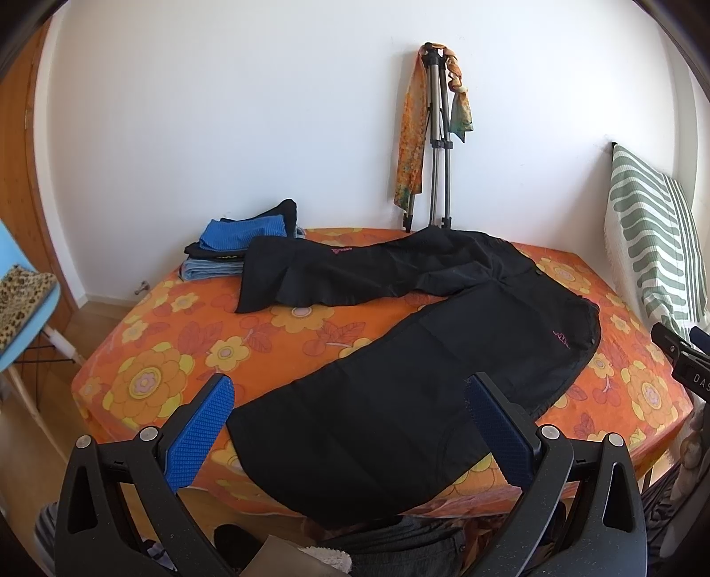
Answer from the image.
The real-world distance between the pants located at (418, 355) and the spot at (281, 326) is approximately 0.202 m.
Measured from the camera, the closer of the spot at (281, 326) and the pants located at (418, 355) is the pants located at (418, 355).
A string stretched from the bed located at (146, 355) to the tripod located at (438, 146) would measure 0.696 m.
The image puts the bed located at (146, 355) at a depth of 0.342 m.
